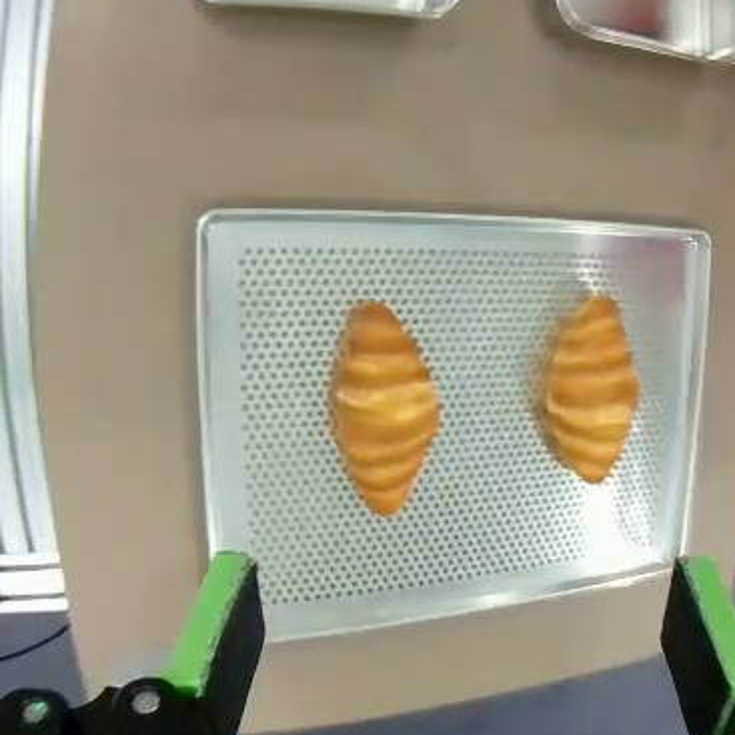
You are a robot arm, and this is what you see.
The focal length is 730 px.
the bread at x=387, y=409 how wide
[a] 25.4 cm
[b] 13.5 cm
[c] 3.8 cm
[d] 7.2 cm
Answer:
d
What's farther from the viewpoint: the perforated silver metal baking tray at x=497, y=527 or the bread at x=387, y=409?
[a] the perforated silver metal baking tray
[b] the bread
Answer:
a
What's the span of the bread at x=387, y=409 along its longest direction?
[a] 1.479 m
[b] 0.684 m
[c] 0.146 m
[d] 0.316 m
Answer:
c
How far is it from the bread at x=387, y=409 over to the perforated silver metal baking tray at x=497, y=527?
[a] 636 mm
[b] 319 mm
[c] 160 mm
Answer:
c
